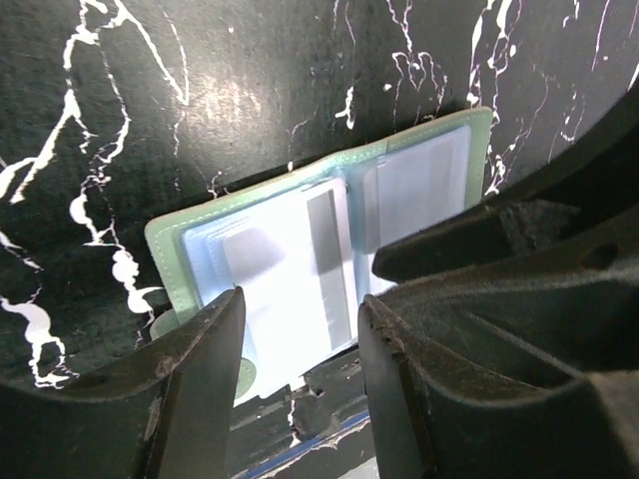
Prompt: Next, the distance between the surface at 420,424 and the surface at 51,339. In inches, please.
Response: 5.3 inches.

Prompt: Checking: how far is the surface at 356,228 from my camera right now? In inches, please.
Response: 7.5 inches.

Prompt: Find the distance between the surface at 470,177 and the surface at 306,242. In inches, please.
Response: 3.6 inches.

Prompt: What's the distance to the surface at 420,424 from the camera position? In inches, please.
Response: 2.6 inches.

Prompt: Could you estimate how far the surface at 306,242 is from the camera? In inches, please.
Response: 7.1 inches.

Prompt: how far away is the surface at 385,431 from the camera in this shot
In inches, please.
Response: 3.7 inches.

Prompt: Work out which of the surface at 470,177 and the surface at 54,133 is closer to the camera.
Response: The surface at 54,133.

Prompt: So how far away from us is the surface at 51,339 in this picture? In inches, please.
Response: 5.8 inches.

